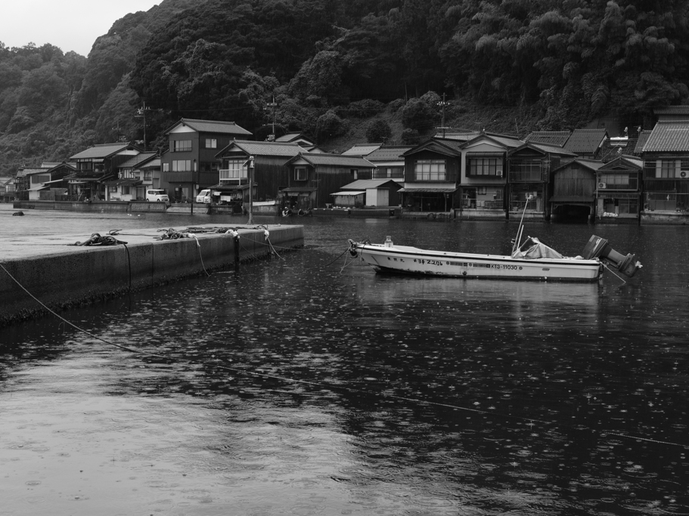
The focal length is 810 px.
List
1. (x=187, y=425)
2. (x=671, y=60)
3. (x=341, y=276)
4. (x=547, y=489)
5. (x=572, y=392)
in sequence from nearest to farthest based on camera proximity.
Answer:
(x=547, y=489), (x=187, y=425), (x=572, y=392), (x=341, y=276), (x=671, y=60)

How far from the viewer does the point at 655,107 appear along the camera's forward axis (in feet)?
259

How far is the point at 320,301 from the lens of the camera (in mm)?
21274

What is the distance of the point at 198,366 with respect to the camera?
13006 millimetres

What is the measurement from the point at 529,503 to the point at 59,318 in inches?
465

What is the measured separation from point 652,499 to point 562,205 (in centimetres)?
6608

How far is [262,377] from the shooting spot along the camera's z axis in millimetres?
12350

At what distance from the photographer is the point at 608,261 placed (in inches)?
1102

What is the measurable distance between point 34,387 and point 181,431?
3150 mm

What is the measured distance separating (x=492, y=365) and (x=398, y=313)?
6.03 meters

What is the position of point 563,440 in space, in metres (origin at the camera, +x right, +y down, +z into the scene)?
(2.58, 2.15, 9.53)

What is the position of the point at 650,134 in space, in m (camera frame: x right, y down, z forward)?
(25.70, -10.43, 68.26)

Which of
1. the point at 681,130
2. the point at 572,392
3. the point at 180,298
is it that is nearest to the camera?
the point at 572,392

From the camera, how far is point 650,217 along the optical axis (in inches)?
2528

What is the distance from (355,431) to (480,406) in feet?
6.93

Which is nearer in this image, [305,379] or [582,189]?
[305,379]

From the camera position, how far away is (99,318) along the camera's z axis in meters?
17.3

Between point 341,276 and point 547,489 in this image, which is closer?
point 547,489

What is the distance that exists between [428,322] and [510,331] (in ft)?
6.22

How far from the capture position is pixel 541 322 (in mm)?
18427

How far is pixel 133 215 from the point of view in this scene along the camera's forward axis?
7510 centimetres

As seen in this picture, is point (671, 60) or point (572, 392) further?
point (671, 60)

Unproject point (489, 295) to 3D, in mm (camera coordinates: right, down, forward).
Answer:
(4197, 1072, 23392)
